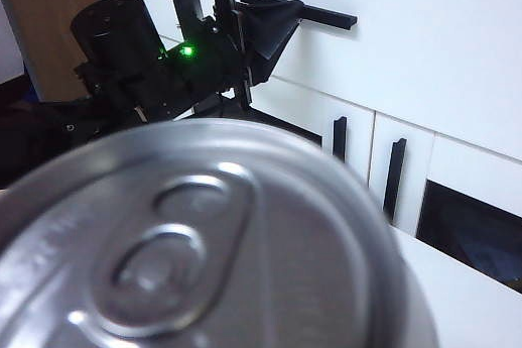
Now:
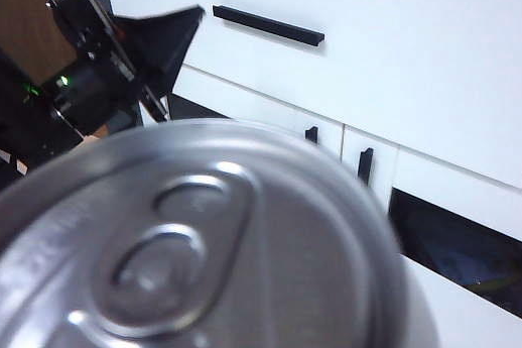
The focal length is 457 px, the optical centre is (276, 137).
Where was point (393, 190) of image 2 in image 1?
[427, 181]
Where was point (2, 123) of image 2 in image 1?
moved
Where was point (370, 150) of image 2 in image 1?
[403, 141]
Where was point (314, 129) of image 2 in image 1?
[343, 119]
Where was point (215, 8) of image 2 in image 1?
out of view
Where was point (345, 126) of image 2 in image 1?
[376, 113]
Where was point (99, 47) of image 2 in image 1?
moved
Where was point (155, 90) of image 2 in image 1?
moved
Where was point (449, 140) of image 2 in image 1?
[489, 128]
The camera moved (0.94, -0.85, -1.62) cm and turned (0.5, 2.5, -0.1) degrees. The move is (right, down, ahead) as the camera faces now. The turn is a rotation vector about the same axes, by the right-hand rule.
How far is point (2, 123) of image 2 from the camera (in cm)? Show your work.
Match in image 1: it moved, so can't triangulate
Depth by eye ~ 32.6 cm
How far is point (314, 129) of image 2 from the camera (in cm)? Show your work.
Match in image 1: (343, 119)
Lens distortion: small
With the camera's turn undone = (343, 119) rotated by (-0.5, -2.5, 0.1) degrees = (323, 123)
Disparity in x = 323 - 314 = 9 px, too small to triangulate
Depth by eye ~ 57.7 cm
